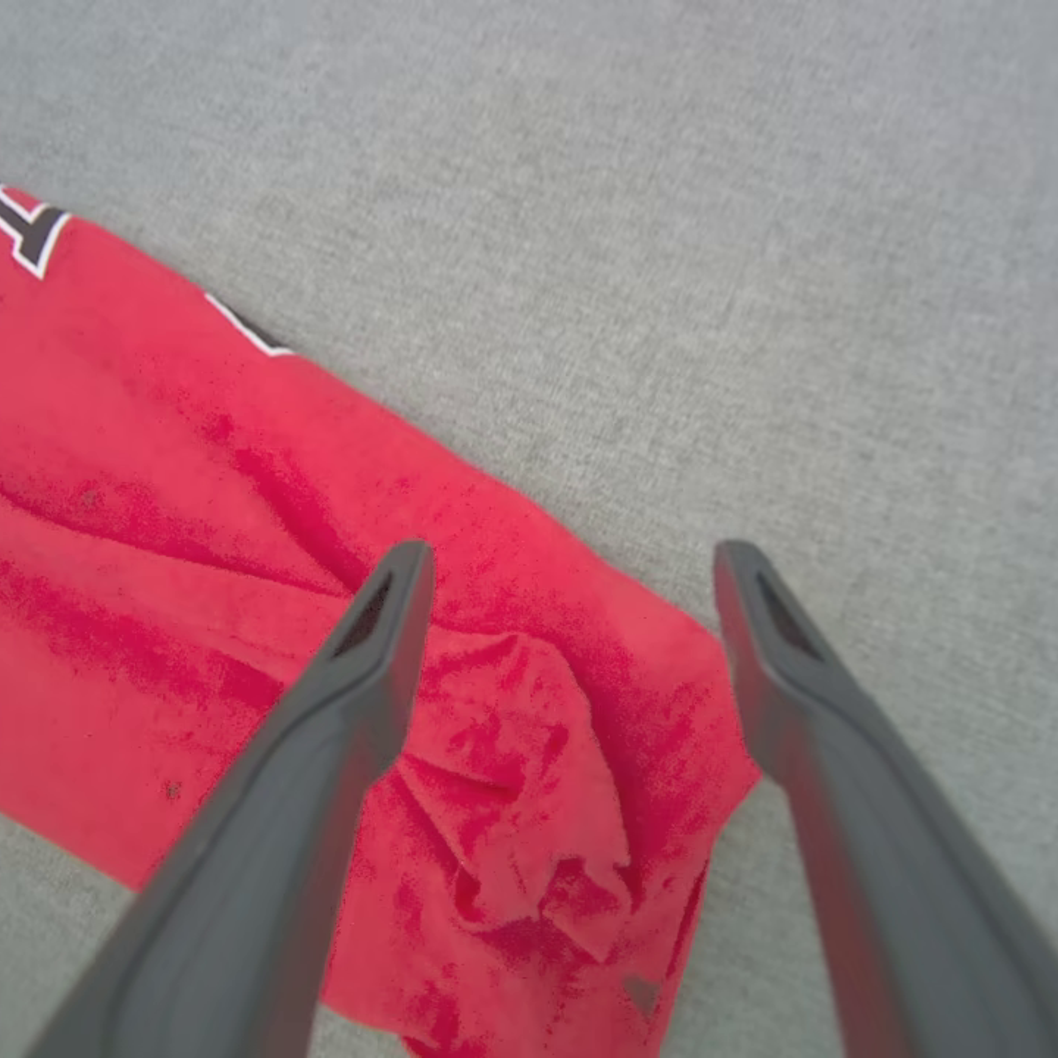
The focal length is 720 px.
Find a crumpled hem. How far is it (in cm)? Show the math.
Location: (507, 795)
Opposite edges: (456, 632), (555, 926)
Span in the image = sqrt((555 - 456)**2 + (926 - 632)**2) = 310 px
Real span ~ 6.3 cm
Depth = focal length * real span / span in the image = 720 * 6.3 / 310 = 14.6 cm
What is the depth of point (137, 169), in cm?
22.0
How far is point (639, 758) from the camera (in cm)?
15.1
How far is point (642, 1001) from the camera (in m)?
0.141
